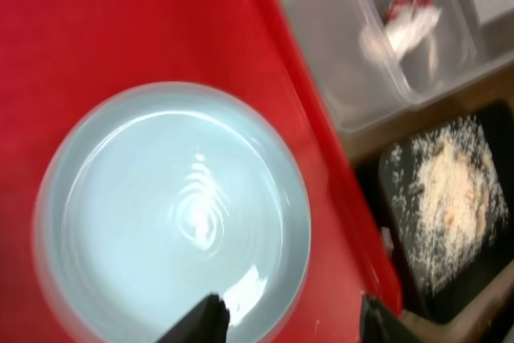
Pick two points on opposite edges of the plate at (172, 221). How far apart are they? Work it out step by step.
Physical size ≈ 19.8 cm
Edges: (35, 221), (309, 221)
Apparent size = 309 − 35 = 274 px
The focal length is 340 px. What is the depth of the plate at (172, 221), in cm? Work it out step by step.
Distance from the camera = focal length × physical size ÷ apparent size = 340 × 19.8 ÷ 274 = 24.6 cm
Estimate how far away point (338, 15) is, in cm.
32.6
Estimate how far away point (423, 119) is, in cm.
40.7
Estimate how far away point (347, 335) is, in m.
0.31
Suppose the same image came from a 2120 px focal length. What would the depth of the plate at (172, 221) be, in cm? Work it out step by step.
Distance from the camera = focal length × physical size ÷ apparent size = 2120 × 19.8 ÷ 274 = 153.2 cm
